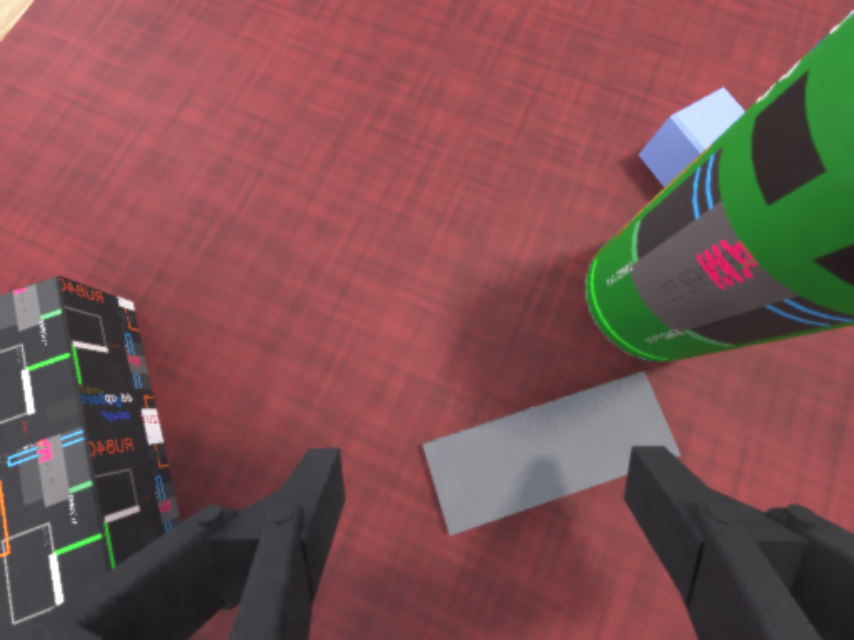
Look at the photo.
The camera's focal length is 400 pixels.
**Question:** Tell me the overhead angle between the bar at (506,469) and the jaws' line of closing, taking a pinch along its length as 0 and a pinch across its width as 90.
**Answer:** ~17°

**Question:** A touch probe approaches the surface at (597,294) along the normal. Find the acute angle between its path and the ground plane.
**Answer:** ~0°

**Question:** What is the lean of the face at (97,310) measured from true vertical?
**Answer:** ~0°

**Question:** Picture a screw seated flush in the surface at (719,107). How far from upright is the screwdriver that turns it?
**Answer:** ~0°

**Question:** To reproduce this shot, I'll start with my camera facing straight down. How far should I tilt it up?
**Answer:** ~13°

